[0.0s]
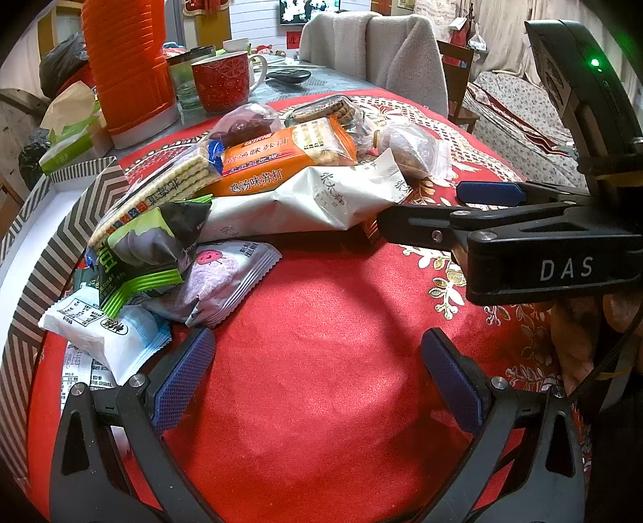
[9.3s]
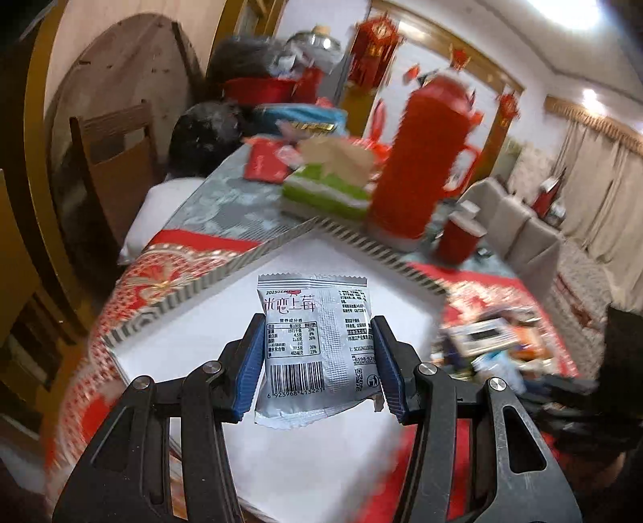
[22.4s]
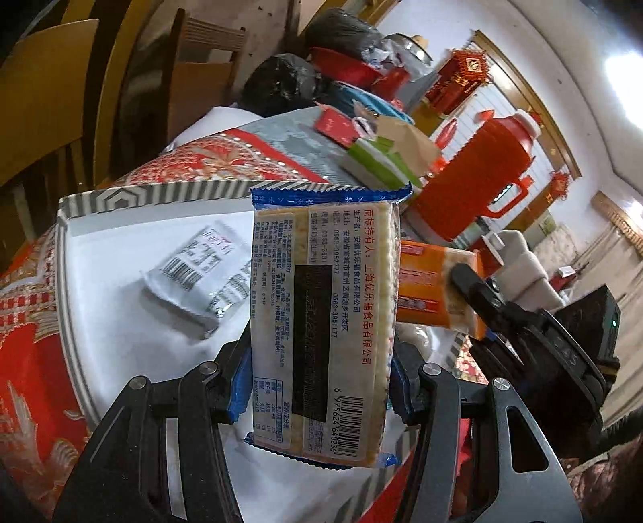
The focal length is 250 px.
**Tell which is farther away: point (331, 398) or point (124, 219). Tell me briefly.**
Probably point (124, 219).

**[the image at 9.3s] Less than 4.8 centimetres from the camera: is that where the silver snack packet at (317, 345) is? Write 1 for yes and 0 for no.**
0

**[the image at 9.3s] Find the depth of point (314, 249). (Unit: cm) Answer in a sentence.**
Point (314, 249) sits about 36.6 centimetres away.

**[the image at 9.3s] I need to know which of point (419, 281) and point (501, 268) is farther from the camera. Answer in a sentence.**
Point (501, 268) is further away.

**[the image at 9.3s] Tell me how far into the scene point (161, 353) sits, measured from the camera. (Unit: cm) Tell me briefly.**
17.8 centimetres.

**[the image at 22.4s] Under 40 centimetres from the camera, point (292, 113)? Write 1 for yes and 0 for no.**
0

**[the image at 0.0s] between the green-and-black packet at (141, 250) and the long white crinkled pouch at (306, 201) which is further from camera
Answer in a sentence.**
The long white crinkled pouch sits farther back.

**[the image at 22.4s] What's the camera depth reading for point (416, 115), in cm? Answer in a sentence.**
That's 230.6 centimetres.

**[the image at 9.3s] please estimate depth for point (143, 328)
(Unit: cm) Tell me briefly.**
Depth: 17.7 centimetres.

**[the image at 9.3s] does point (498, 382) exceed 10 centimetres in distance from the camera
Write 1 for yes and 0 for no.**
0

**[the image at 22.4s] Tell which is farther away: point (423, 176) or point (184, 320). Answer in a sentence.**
I'd go with point (423, 176).

